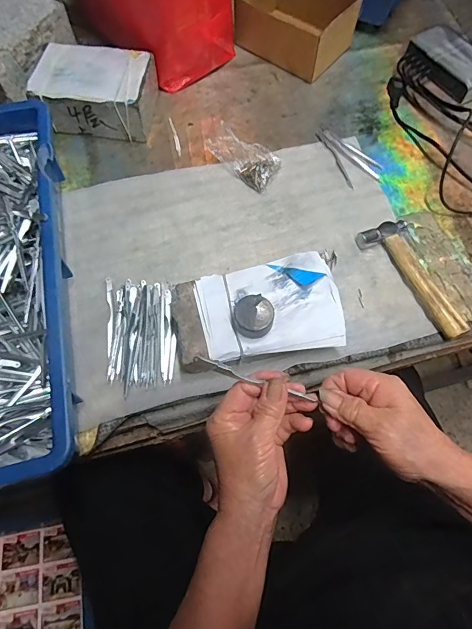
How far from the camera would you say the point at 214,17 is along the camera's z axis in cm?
53.6

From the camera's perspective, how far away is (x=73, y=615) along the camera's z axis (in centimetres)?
55.7

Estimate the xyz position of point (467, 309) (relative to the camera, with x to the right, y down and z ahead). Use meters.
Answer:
(0.259, -0.006, 0.456)

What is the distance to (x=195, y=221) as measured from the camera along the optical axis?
500 millimetres

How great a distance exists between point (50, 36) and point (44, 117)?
16.1 cm

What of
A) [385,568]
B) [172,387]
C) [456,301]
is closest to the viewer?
[385,568]

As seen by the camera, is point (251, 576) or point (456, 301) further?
point (456, 301)

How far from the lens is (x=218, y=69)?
60.3 cm

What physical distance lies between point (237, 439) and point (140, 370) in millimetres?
155

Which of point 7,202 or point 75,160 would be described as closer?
point 7,202

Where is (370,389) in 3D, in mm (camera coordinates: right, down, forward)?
(104, 58, 316)

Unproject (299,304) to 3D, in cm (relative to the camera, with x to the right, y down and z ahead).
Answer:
(6.4, -1.0, 41.2)

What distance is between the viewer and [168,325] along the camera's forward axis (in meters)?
0.439

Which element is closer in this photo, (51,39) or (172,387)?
(172,387)

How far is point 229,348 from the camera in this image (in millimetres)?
395

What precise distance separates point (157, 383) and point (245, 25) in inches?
20.74

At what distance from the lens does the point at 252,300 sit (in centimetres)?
39.3

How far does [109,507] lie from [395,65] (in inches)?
27.97

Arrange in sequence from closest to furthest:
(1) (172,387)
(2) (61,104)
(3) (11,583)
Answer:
(1) (172,387) → (2) (61,104) → (3) (11,583)

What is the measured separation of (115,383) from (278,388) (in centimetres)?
18.7

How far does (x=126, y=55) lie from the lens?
52.3 centimetres

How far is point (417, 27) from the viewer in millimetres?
651

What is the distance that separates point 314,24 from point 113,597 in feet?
2.659
